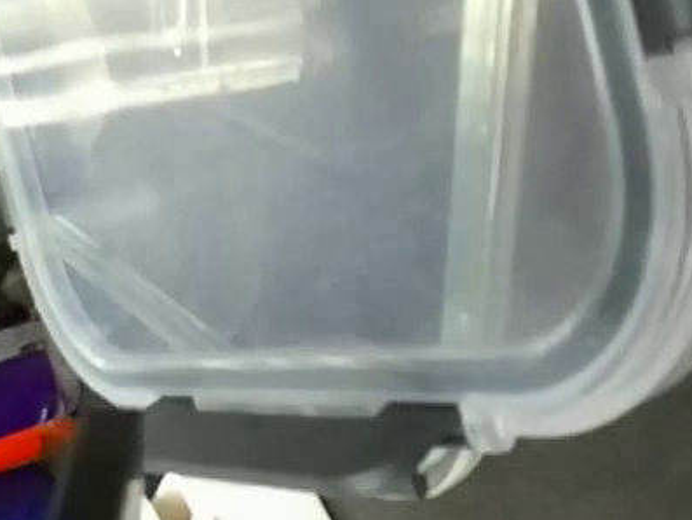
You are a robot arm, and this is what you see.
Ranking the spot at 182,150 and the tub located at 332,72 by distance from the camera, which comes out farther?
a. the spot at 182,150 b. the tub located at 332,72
a. the spot at 182,150

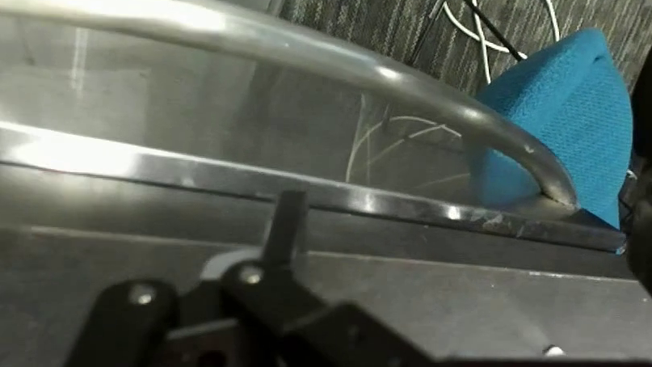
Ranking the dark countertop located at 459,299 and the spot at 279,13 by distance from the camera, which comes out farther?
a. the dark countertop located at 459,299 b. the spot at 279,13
b. the spot at 279,13

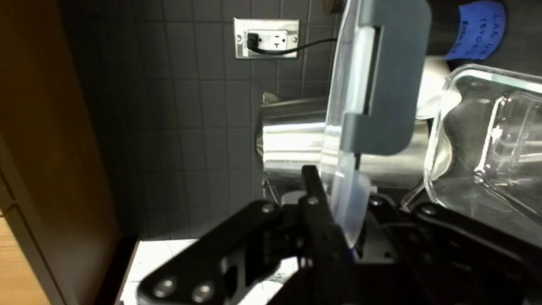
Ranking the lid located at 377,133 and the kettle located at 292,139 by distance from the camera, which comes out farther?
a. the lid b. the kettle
b. the kettle

